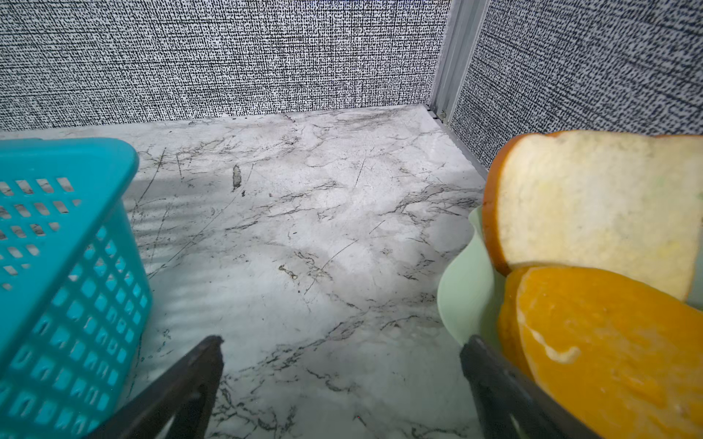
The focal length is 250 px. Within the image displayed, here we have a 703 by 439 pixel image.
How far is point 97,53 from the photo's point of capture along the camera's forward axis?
0.319 metres

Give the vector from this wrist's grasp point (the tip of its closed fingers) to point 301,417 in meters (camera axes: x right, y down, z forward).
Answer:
(-0.023, 0.055, 0.040)

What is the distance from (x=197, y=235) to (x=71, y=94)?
32.1 cm

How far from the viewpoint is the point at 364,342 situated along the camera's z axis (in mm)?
162

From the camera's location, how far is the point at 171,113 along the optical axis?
14.59 inches

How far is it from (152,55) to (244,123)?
0.133m

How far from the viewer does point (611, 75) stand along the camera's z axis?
8.58 inches

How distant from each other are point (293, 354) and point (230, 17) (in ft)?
1.236

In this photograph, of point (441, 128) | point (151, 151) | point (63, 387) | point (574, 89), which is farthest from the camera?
point (441, 128)

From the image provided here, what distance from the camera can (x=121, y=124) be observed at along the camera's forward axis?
376 mm

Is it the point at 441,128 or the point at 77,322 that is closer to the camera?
the point at 77,322

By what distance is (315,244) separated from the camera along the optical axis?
0.216 meters

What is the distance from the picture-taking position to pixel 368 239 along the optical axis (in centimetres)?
22.2

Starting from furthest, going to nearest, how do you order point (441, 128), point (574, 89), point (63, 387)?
point (441, 128)
point (574, 89)
point (63, 387)

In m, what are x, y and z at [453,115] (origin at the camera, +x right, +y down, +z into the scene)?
(0.183, -0.152, 0.406)

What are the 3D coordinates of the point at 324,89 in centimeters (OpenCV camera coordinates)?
(-2.8, -18.0, 38.3)

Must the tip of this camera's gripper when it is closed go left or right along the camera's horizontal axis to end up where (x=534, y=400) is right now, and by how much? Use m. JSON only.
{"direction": "right", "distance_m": 0.049}

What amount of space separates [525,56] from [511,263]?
283 millimetres

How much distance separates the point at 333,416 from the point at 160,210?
0.236 meters

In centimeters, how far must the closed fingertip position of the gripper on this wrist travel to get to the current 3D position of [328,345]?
7.1

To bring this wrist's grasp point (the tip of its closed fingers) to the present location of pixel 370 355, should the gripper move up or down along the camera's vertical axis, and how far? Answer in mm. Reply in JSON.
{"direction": "down", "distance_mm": 34}

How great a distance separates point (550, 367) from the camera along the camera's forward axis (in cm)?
10.2

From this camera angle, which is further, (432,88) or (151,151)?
(432,88)

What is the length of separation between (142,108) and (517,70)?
0.515 m

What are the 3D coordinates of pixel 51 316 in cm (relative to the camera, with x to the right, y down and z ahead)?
(-11.7, 3.9, 9.8)

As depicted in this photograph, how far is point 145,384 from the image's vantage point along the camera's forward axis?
5.76 inches

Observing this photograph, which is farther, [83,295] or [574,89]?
[574,89]
